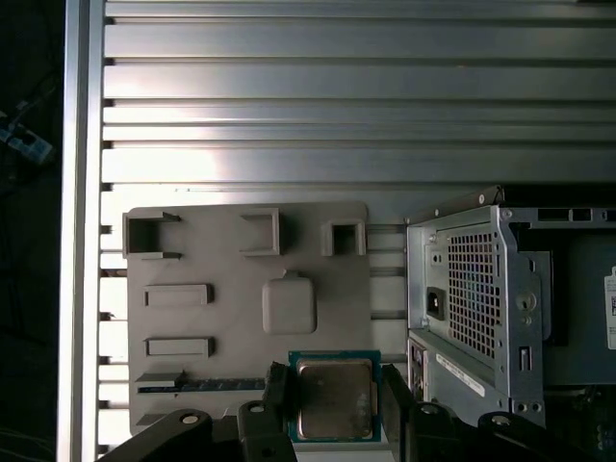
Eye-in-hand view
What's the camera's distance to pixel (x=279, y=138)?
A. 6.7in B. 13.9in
B
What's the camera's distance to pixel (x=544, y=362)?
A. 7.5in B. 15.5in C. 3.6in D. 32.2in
A
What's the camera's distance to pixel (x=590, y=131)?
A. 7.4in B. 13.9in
B
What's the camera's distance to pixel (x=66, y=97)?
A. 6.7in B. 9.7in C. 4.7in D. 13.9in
D
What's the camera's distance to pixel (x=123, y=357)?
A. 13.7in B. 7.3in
A
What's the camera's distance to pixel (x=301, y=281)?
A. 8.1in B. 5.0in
A
